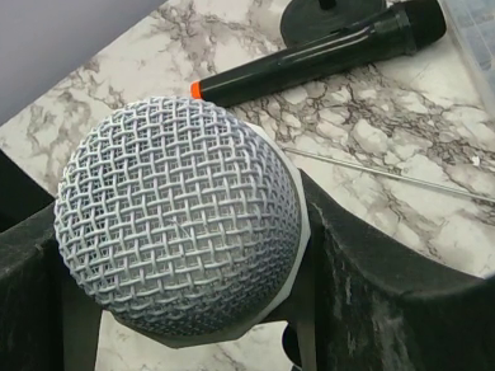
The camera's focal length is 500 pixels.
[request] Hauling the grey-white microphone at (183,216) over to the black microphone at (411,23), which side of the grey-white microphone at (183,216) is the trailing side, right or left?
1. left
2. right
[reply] 1.
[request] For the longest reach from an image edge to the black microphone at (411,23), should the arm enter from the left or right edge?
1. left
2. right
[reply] 1.
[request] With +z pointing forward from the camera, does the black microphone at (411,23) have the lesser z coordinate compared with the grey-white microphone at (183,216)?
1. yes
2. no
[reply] 2.
